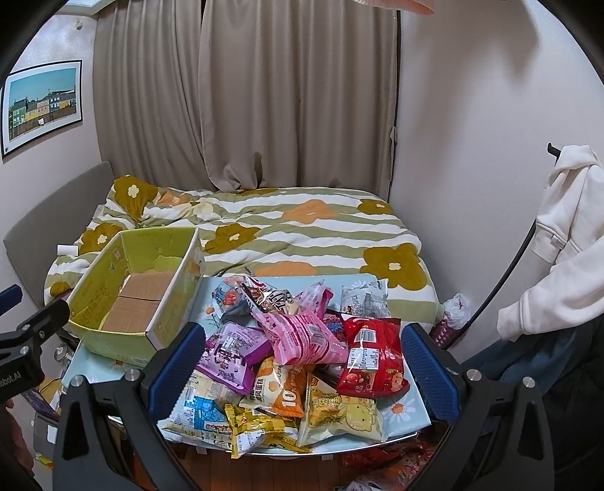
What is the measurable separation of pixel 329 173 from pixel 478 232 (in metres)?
1.066

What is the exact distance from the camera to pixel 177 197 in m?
1.254

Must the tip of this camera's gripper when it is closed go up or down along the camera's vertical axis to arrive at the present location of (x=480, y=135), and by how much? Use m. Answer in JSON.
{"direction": "up", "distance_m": 0.515}

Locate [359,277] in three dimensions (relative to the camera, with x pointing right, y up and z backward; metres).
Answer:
(0.142, -0.048, -0.557)

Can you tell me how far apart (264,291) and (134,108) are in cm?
168.7

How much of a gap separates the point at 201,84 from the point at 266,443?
5.227 ft

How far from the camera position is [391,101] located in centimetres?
117.0

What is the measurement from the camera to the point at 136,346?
0.281m

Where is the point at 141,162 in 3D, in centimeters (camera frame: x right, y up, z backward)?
(-119.7, 71.1, -131.2)

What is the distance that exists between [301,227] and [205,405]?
0.901 metres

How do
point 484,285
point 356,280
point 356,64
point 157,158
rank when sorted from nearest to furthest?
point 356,280 < point 484,285 < point 356,64 < point 157,158

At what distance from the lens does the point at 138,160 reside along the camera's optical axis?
1277 mm

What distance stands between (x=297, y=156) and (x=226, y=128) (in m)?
0.511

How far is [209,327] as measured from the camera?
43.3 centimetres

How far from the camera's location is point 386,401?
0.295m

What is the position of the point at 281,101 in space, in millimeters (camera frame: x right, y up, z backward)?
(-129, 971, -1193)

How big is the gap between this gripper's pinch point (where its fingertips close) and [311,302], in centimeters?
30.0

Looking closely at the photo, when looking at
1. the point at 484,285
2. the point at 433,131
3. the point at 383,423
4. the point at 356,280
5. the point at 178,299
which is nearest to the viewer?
the point at 383,423

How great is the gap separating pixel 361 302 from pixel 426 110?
1.156 meters

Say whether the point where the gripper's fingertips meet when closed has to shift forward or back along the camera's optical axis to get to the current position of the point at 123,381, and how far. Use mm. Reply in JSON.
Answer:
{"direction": "back", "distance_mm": 71}

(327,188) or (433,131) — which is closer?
(433,131)

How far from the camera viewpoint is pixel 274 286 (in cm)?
53.3

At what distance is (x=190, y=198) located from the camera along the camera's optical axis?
133.5cm

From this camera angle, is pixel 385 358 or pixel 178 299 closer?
pixel 385 358

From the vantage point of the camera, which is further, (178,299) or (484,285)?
(484,285)

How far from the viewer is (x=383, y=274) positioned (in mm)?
824

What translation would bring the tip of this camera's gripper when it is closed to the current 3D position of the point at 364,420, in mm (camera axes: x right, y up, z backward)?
(78, -171, -108)
